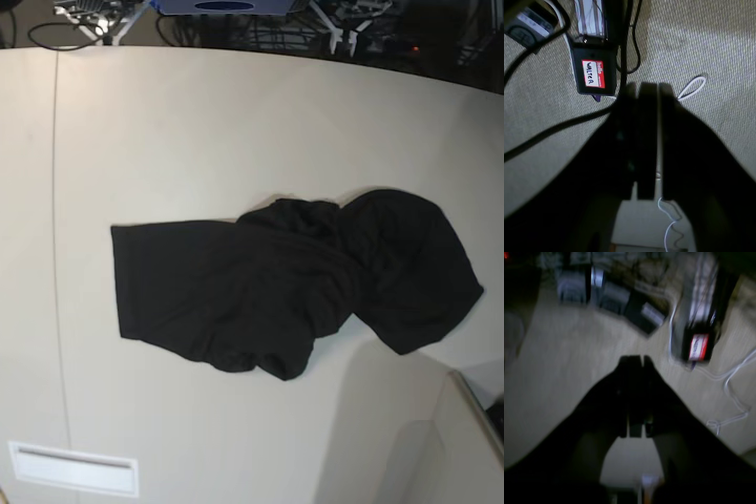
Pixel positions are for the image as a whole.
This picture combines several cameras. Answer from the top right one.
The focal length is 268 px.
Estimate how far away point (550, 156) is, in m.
0.937
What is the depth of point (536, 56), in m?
0.676
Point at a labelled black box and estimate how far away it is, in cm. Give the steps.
Position in the image: (593, 73)
Endpoints: (592, 94), (593, 42)
Size in pixels = sqrt((593 - 592)^2 + (94 - 42)^2) = 52 px
Physical size: about 12.7 cm
Depth = focal length * physical size / size in pixels = 268 * 12.7 / 52 = 65.5 cm
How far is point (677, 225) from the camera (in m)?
1.282
